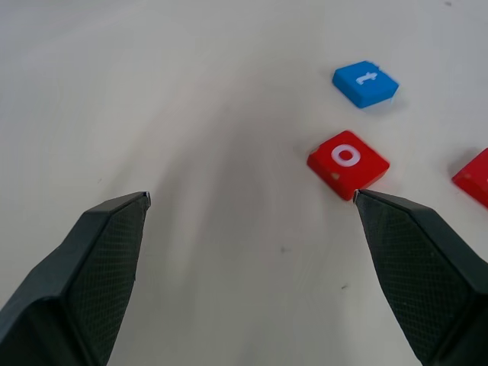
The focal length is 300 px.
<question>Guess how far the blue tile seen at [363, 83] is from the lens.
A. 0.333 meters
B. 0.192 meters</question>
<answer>B</answer>
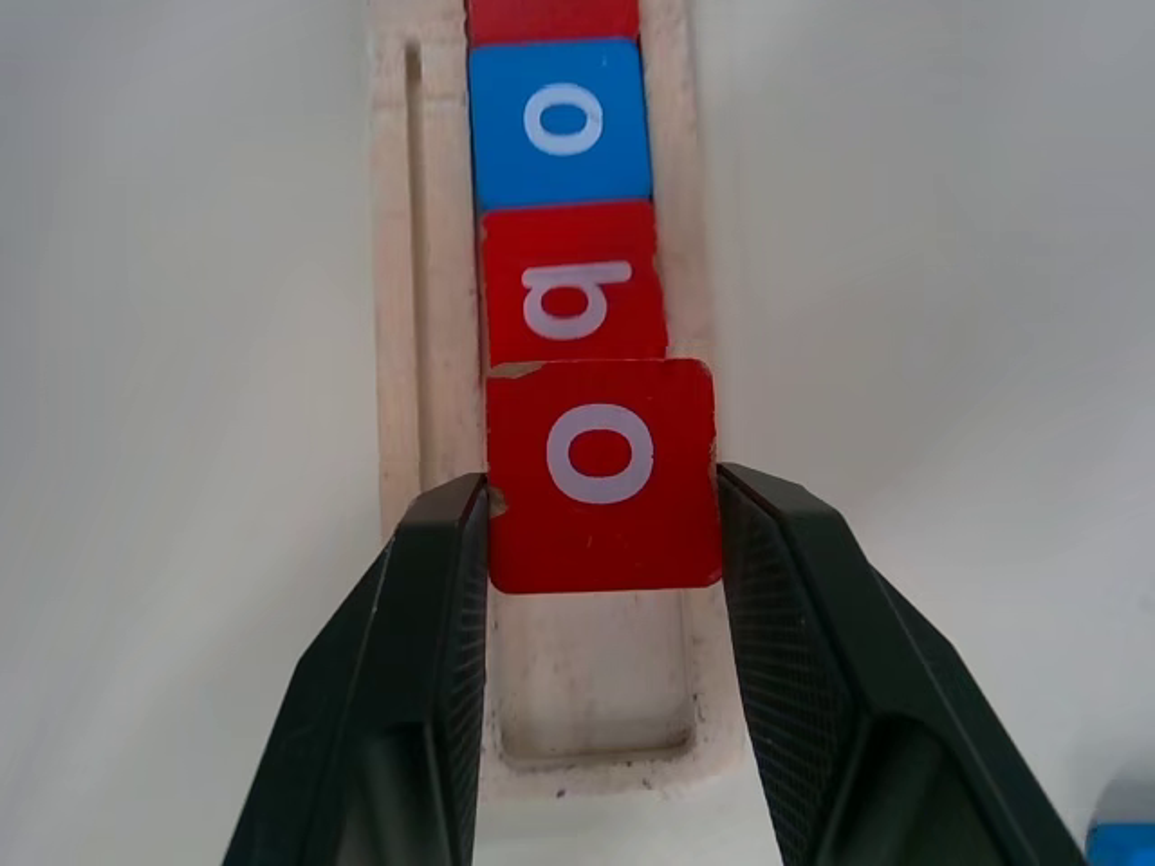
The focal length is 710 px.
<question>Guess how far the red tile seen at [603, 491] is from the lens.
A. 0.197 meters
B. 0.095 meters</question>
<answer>B</answer>
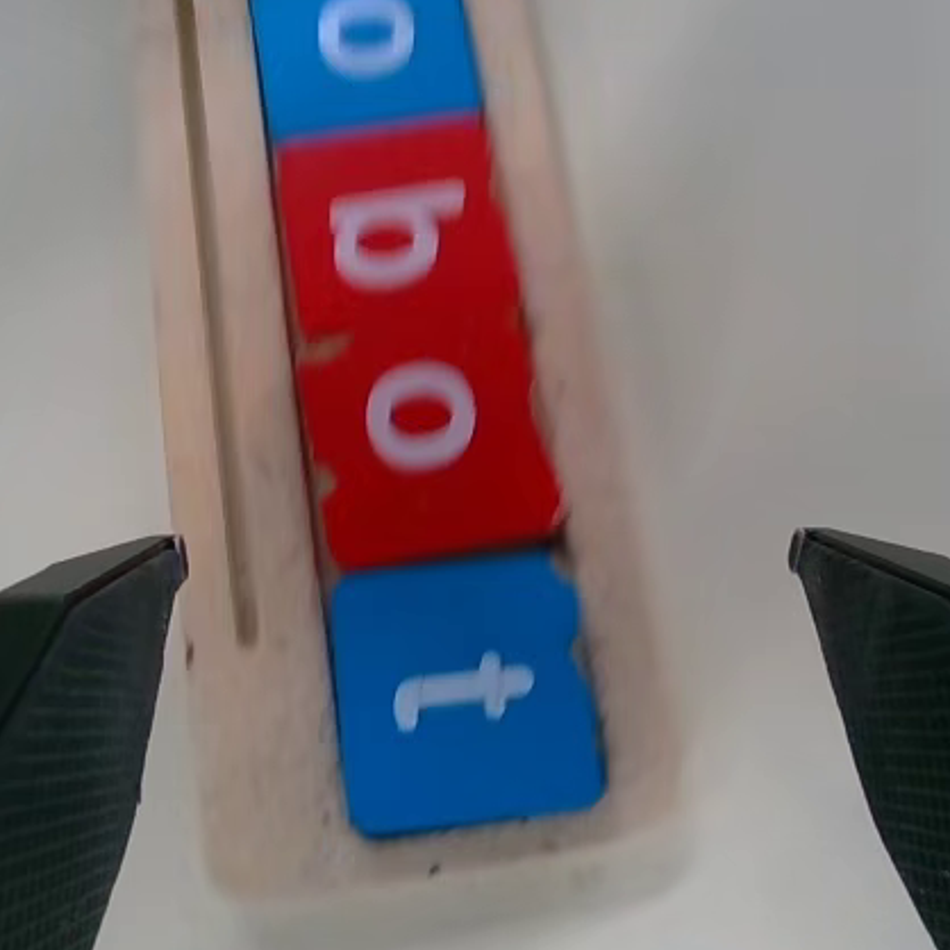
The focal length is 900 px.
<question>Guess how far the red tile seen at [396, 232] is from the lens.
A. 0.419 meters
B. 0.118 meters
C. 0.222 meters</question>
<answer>B</answer>
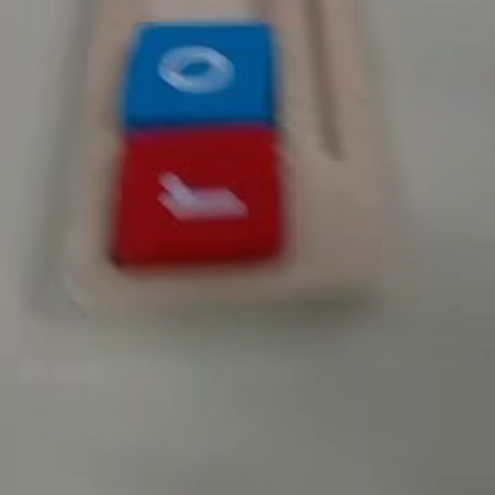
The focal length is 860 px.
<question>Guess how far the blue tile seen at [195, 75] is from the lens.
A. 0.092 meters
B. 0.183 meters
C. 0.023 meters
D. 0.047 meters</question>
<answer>B</answer>
